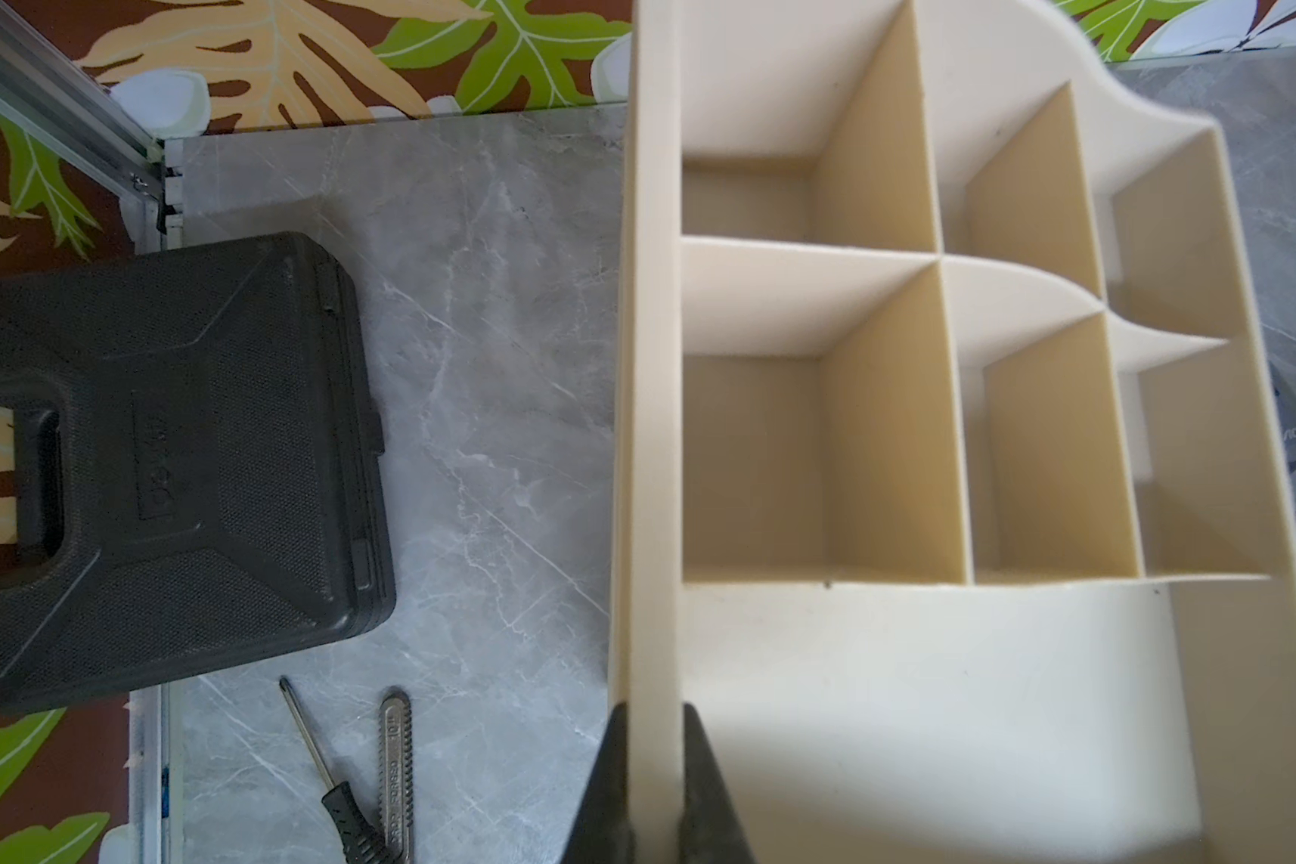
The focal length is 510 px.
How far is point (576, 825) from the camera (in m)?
0.07
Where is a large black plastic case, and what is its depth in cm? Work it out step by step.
Pixel: (177, 370)
Opposite edges: (132, 259), (202, 672)
Apparent size = √((202 - 132)² + (672 - 259)²) = 419 px
True size ≈ 22.6 cm
Distance = focal length × true size / apparent size = 510 × 22.6 / 419 = 27.5 cm
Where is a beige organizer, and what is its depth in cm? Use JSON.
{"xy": [937, 747], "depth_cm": 14.2}
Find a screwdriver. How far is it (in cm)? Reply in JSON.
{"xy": [368, 858], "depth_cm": 29.4}
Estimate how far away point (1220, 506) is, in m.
0.14
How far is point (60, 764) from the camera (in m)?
0.31
